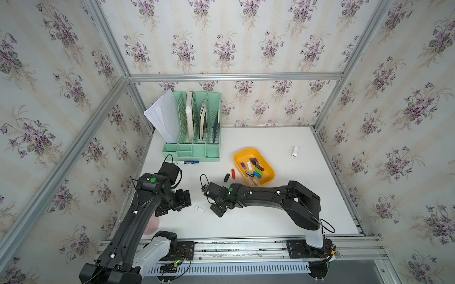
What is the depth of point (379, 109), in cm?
78.6
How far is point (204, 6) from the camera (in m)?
0.756
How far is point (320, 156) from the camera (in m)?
1.086
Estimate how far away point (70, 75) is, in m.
0.636
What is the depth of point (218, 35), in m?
0.839
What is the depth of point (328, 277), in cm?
70.1
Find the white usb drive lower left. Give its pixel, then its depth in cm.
(200, 210), 86.0 cm
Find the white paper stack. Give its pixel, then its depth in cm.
(163, 114), 97.2 cm
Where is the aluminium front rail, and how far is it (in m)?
(372, 248), 0.784 m
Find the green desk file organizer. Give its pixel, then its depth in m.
(199, 134), 1.126 m
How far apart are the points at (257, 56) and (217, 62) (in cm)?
21.6
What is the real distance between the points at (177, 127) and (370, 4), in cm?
111.3
